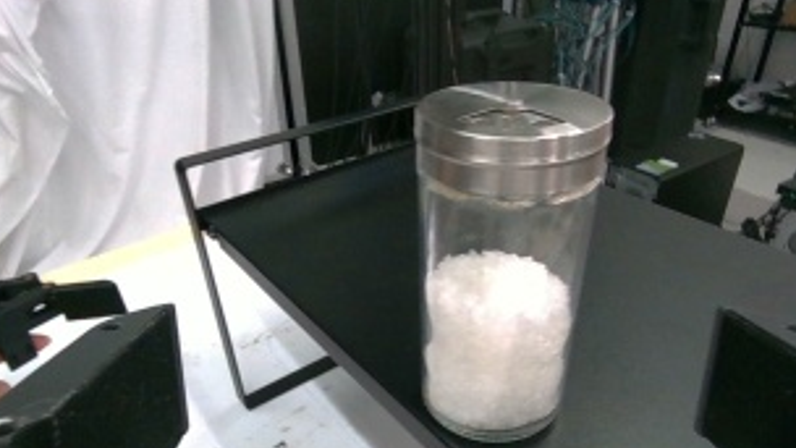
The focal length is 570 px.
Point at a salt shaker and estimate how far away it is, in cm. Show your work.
Position in the image: (506, 263)
Opposite edges: (425, 261), (585, 261)
Size in the image = 585 - 425 = 160 px
Physical size ≈ 4.3 cm
Depth = focal length · physical size / size in the image = 570 · 4.3 / 160 = 15.3 cm
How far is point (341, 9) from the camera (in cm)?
203.9
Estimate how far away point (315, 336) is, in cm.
24.8
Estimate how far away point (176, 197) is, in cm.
179.6
